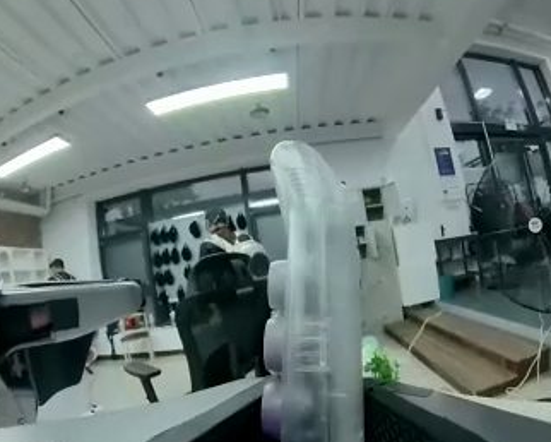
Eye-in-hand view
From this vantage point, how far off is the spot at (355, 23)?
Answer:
5.6 ft.
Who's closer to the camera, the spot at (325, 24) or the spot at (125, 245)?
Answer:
The spot at (325, 24).
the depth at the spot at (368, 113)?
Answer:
10.8 ft.
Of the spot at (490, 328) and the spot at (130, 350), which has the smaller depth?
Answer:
The spot at (490, 328).
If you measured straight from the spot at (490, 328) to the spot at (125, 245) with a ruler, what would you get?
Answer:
15.7 ft.
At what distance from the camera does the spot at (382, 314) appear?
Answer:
9.1 ft.
